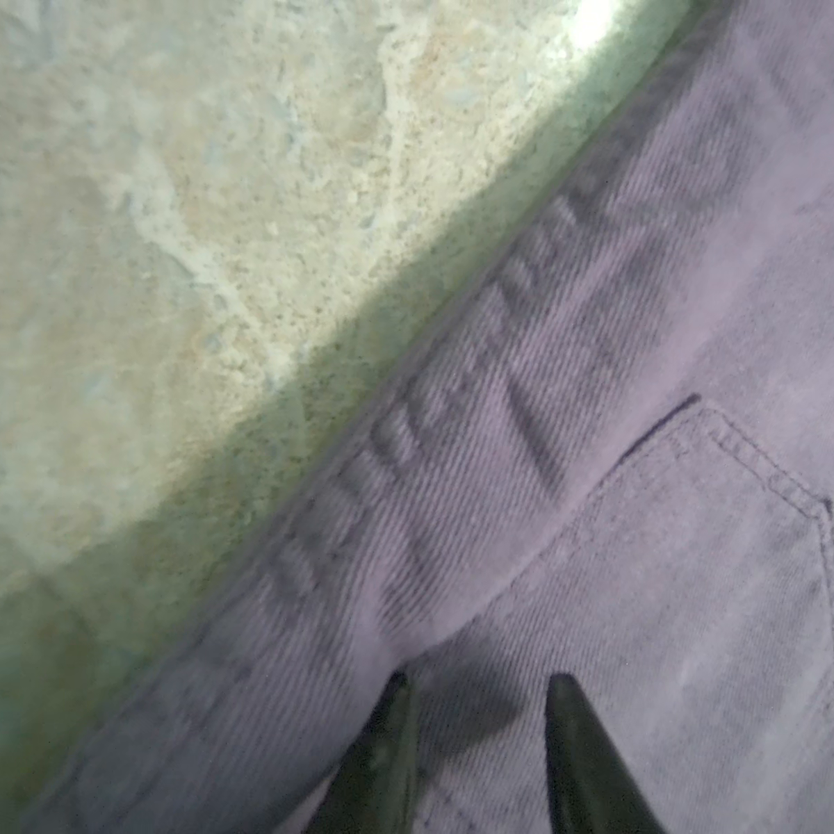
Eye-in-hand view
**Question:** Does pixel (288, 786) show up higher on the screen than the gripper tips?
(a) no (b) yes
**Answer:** (a) no

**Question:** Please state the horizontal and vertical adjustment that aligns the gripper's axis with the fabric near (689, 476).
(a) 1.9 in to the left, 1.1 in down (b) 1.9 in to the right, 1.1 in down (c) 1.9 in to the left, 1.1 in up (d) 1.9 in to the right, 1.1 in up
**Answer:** (d) 1.9 in to the right, 1.1 in up

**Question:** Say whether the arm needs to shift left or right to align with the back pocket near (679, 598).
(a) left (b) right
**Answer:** (b) right

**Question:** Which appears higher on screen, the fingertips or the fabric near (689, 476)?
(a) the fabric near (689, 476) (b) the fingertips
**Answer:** (a) the fabric near (689, 476)

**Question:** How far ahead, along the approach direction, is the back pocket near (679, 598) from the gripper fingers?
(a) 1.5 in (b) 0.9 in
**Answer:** (b) 0.9 in

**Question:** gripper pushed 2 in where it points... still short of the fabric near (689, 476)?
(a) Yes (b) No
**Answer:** (b) No

